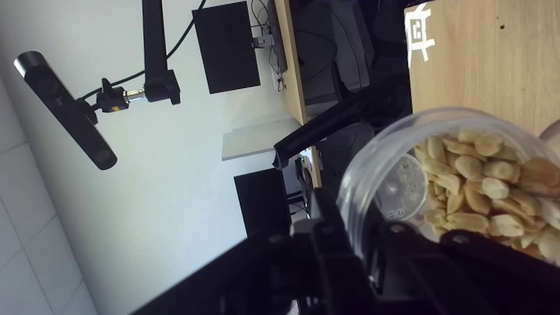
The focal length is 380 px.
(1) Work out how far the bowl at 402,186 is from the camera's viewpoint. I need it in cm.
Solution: about 19.1 cm
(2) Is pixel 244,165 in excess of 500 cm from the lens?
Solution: no
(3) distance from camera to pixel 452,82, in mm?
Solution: about 667 mm
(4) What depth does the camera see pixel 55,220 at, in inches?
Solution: about 120.7 in
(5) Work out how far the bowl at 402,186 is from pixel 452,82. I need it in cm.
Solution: about 55.2 cm
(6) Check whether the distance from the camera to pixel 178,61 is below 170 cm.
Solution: no
